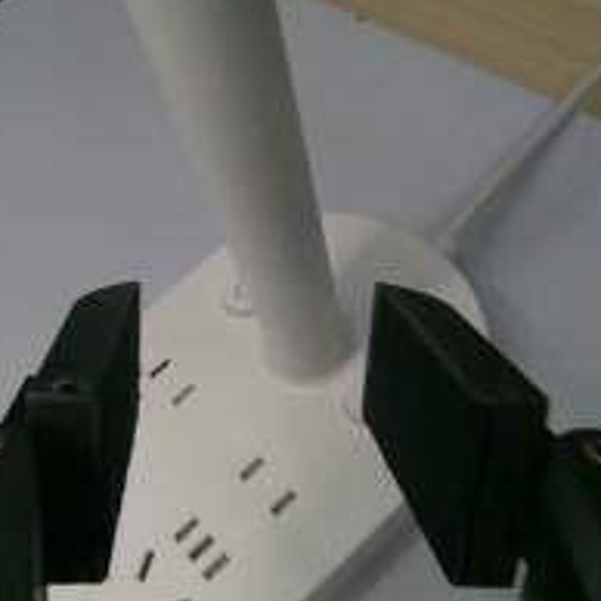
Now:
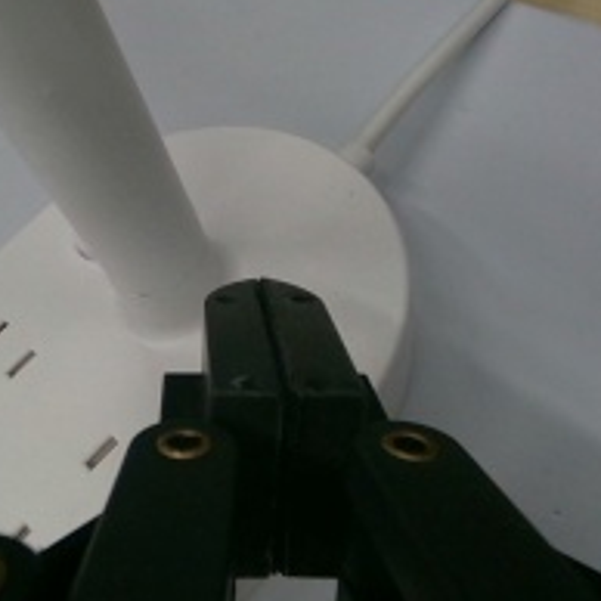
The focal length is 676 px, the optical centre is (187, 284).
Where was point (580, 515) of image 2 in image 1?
out of view
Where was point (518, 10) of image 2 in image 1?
[582, 120]
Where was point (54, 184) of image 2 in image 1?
[254, 286]
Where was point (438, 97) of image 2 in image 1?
[510, 190]
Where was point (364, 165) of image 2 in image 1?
[451, 252]
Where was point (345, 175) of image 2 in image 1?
[440, 265]
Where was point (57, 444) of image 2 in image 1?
[217, 459]
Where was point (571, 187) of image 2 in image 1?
out of view
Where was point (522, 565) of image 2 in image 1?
on the gripper
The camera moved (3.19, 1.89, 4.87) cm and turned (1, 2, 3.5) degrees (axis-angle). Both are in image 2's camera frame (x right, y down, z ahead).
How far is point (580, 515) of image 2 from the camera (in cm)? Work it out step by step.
In image 1: out of view, so can't triangulate
Depth ≈ 13.2 cm
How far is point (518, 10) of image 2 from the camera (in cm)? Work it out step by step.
In image 1: (582, 120)
Lens distortion: small
Corrected for the turn = (582, 120) rotated by (-1, -2, -3.5) degrees = (539, 113)
Parallax in y = 113 - 10 = 103 px
Pixels from centre = 113 - 284 = -171 px
Depth = (focal length * move down - pixels from centre * move ahead) / parallax = (676 * 1.89 - (-171) * 4.87) / 103 = (1277.64 - (-832.77)) / 103 = 2110.41 / 103 = 20.5 cm
